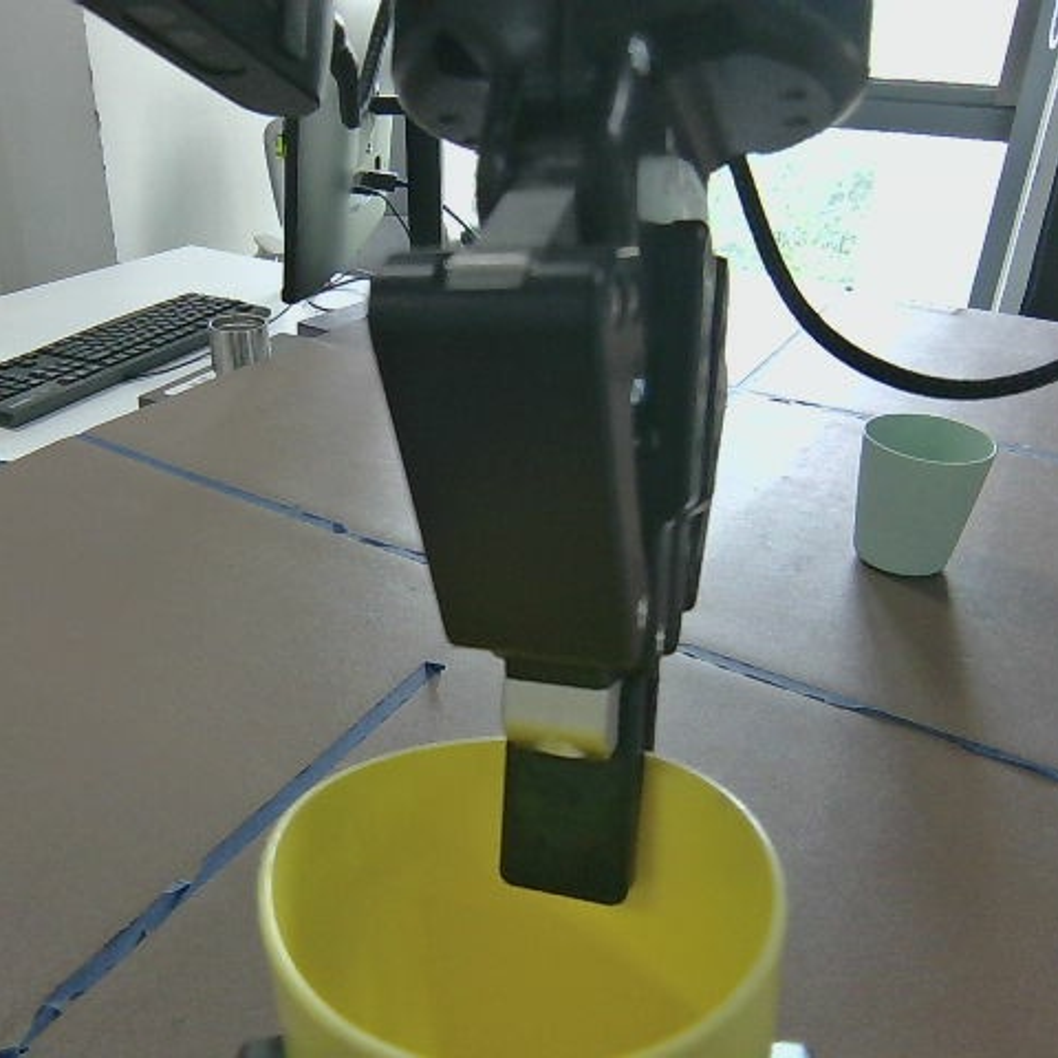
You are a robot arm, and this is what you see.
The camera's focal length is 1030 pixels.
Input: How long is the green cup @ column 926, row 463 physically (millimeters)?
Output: 100 mm
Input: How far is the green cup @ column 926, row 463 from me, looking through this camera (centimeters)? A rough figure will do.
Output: 59 cm
